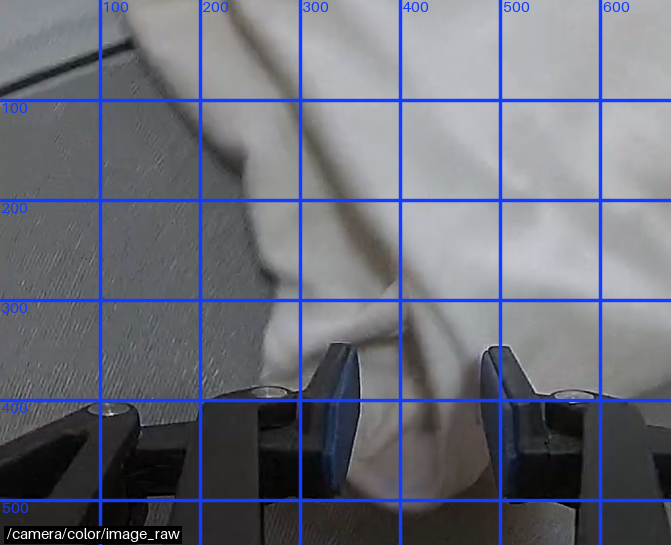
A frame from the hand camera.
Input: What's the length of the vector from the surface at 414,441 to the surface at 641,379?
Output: Around 60 millimeters
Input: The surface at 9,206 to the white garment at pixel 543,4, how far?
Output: Around 168 millimeters
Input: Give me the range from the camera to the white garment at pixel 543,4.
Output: Around 199 millimeters
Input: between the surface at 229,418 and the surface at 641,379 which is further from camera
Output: The surface at 641,379
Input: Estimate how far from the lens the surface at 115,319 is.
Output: Around 193 millimeters
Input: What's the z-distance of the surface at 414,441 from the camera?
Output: Around 169 millimeters
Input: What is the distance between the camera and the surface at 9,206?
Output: Around 196 millimeters
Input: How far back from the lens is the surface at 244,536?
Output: Around 71 millimeters
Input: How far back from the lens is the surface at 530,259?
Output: Around 170 millimeters
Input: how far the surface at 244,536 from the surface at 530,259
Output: Around 117 millimeters
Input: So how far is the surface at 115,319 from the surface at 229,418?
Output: Around 104 millimeters
